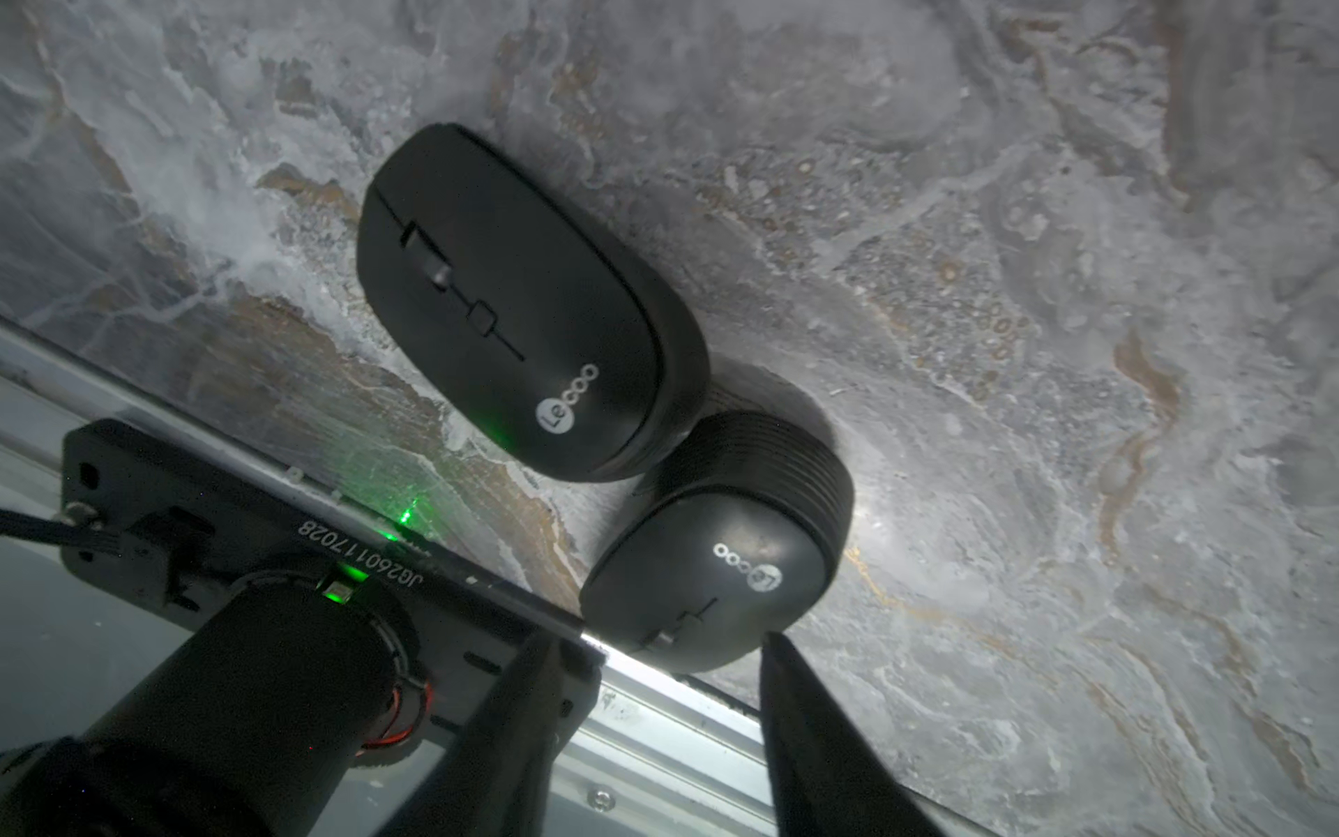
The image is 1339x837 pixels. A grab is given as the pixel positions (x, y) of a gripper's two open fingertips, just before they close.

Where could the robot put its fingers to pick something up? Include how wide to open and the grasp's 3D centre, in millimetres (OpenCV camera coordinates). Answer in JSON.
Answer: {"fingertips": [[491, 452], [687, 209]], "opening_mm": 89, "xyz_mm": [-23, -15, 130]}

